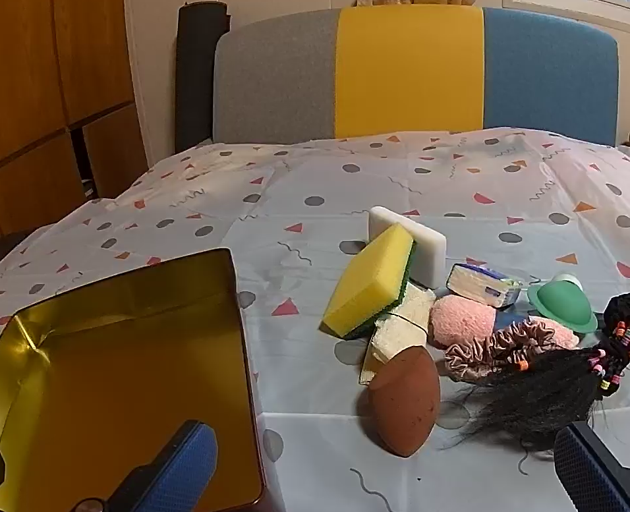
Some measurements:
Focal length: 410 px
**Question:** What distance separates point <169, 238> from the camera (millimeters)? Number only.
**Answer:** 574

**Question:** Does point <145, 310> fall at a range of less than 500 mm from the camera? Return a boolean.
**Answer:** True

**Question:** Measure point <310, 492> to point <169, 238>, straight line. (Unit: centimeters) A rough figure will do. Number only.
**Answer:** 44

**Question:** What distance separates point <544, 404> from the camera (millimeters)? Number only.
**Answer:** 223

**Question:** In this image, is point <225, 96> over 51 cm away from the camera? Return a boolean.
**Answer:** True

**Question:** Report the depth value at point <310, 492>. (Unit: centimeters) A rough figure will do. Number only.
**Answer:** 22

